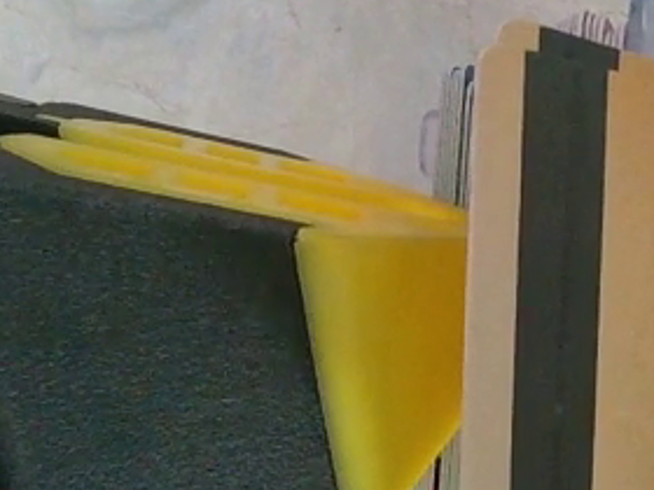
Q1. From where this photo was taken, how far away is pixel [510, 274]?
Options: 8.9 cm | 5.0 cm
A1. 8.9 cm

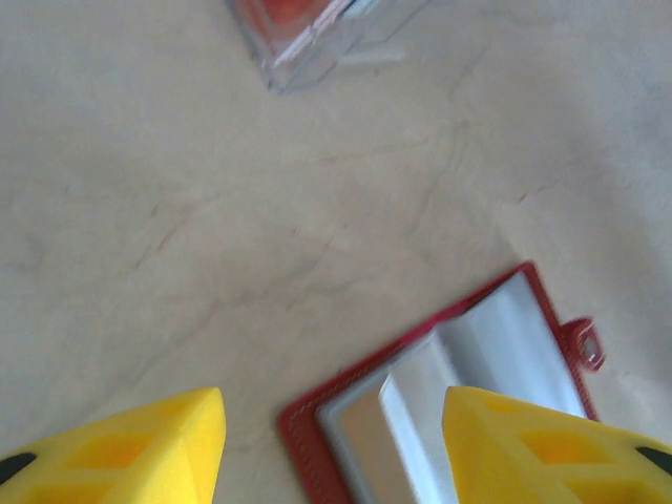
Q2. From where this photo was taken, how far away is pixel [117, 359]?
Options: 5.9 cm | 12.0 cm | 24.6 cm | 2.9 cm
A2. 12.0 cm

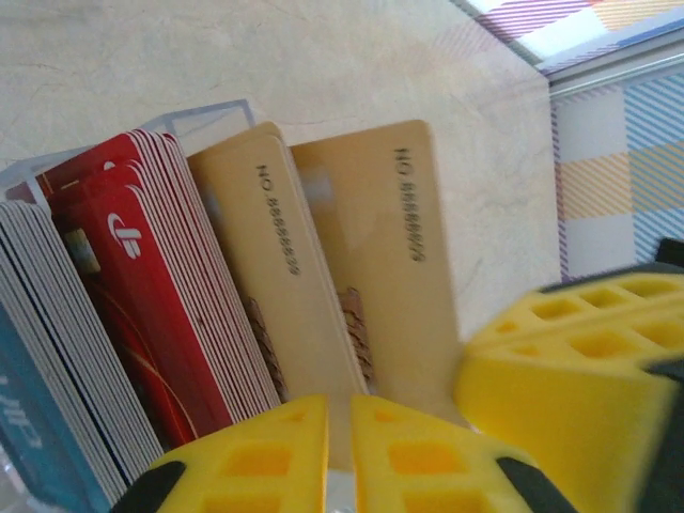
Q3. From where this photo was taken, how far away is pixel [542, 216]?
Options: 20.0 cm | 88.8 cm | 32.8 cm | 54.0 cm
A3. 54.0 cm

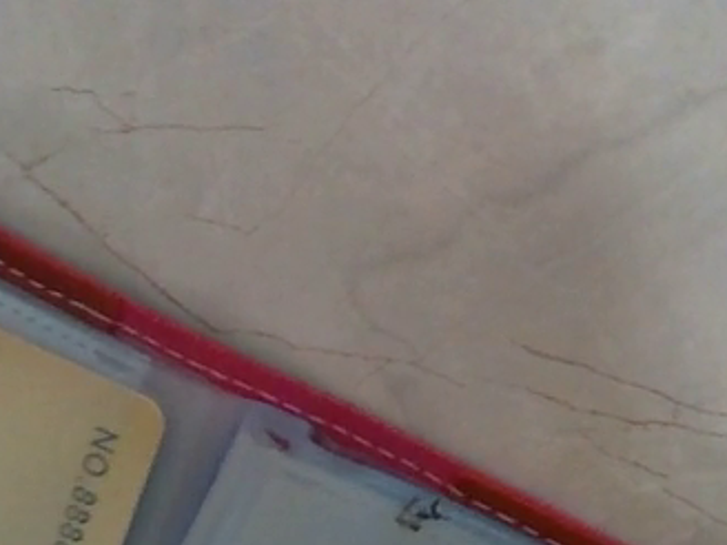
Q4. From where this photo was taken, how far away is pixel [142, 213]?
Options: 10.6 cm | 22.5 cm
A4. 10.6 cm

